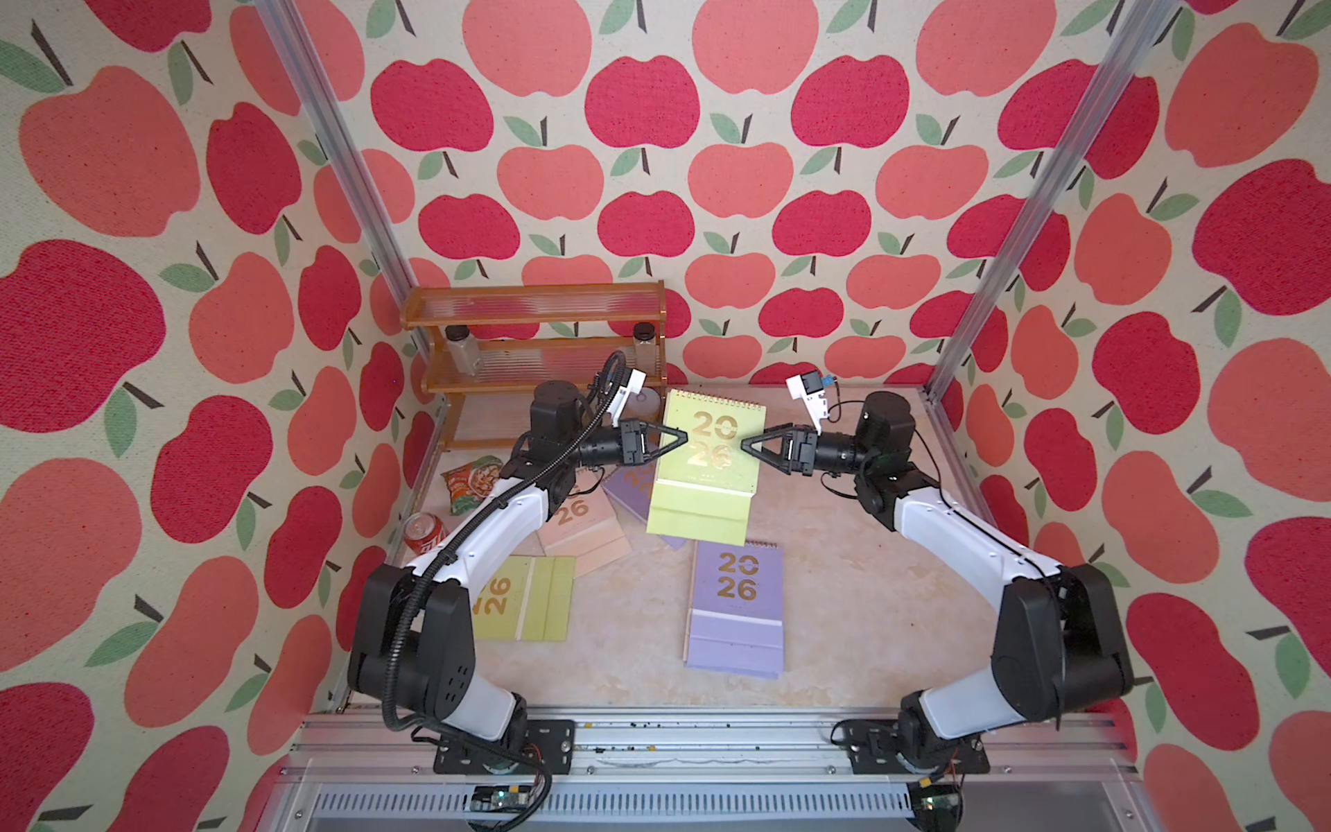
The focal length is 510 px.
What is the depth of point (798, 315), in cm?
112.2
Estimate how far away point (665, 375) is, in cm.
102.1
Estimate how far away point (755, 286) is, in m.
1.074
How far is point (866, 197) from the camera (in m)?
0.939
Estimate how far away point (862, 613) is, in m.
0.890
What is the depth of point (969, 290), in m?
1.058
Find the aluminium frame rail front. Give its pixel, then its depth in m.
(763, 774), 0.744 m
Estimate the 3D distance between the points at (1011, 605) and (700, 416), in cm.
43.2
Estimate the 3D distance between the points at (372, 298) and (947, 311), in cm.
116.9
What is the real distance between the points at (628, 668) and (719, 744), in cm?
18.0
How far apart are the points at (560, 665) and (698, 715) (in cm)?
23.5
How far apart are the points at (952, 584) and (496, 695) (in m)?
0.789
